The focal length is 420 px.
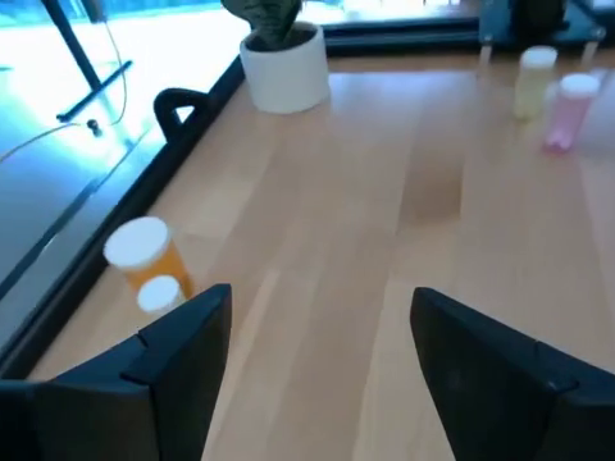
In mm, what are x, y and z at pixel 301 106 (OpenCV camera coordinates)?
(-8, -146, 492)

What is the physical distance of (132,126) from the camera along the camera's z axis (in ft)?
7.385

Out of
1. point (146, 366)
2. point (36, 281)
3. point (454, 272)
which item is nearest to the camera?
point (146, 366)

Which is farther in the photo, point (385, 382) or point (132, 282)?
point (132, 282)

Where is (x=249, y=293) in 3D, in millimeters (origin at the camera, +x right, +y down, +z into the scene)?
(-46, 49, 320)

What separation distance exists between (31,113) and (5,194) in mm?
845

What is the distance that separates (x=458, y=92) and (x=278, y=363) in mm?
364

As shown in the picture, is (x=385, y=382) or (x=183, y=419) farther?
(x=385, y=382)

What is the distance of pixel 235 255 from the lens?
351 mm

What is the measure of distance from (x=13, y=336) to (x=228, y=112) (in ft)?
1.132

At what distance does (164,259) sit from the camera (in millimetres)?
281

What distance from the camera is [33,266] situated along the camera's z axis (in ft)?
5.198

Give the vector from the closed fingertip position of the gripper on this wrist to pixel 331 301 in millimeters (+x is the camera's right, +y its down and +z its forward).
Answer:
(13, 32, 196)

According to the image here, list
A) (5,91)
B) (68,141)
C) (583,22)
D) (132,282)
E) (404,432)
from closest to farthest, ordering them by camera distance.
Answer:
(404,432) < (132,282) < (583,22) < (68,141) < (5,91)

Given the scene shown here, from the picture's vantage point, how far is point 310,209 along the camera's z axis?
377mm

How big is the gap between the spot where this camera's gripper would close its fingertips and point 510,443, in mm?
52

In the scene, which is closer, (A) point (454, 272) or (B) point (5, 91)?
(A) point (454, 272)

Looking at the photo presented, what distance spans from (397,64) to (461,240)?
30.7 cm

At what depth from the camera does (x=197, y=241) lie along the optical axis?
0.370 metres

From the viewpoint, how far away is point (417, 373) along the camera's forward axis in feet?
0.856

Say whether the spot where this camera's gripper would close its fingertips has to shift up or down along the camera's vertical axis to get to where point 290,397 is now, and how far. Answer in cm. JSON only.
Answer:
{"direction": "down", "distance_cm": 8.6}

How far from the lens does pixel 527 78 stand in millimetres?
391

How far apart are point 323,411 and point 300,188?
21.1cm

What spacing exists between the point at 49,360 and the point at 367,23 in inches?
21.72

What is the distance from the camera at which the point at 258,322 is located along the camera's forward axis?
30.2 centimetres

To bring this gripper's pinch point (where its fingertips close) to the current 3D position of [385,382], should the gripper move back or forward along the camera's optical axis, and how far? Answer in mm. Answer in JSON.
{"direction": "forward", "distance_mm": 150}

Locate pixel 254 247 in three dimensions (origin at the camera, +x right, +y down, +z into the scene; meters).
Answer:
(-0.046, 0.015, 0.353)
